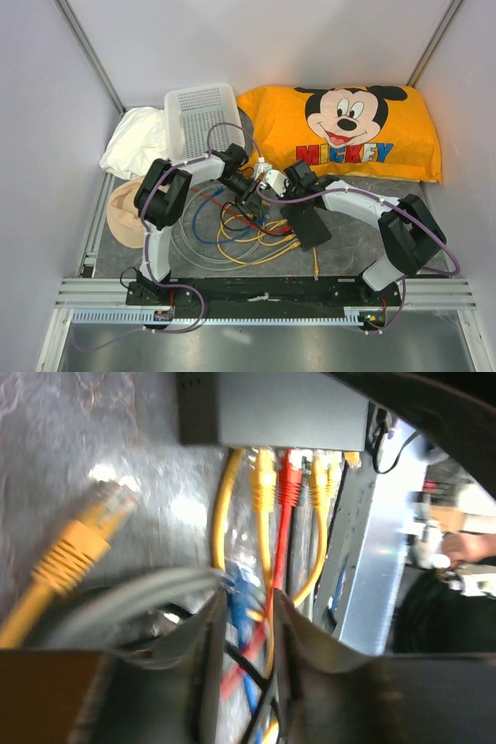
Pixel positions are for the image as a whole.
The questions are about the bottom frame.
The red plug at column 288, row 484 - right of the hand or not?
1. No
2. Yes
2. Yes
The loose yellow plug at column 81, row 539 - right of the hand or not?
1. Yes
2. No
2. No
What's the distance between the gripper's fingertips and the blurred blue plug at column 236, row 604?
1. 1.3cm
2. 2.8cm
2. 2.8cm
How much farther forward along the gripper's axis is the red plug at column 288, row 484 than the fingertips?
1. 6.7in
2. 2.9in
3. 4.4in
2. 2.9in
